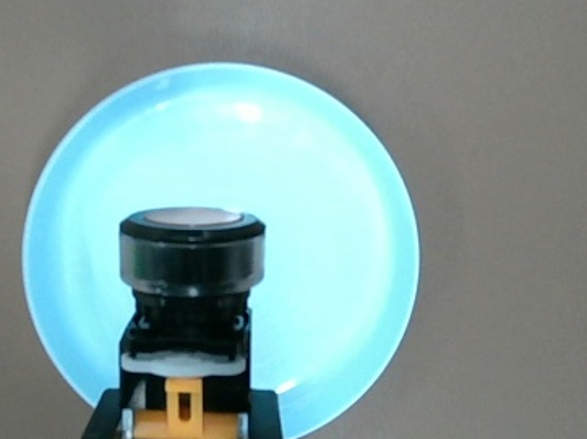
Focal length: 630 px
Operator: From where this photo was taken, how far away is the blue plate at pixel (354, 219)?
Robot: 310mm
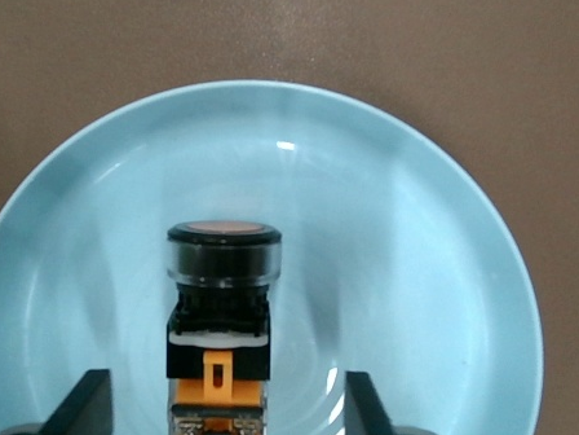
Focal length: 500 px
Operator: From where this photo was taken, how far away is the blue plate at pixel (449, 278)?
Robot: 171mm
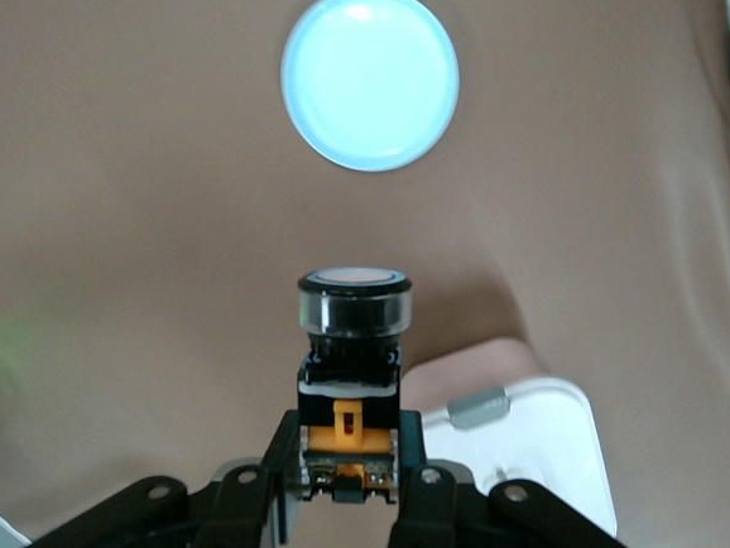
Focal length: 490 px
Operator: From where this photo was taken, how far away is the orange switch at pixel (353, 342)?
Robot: 139mm
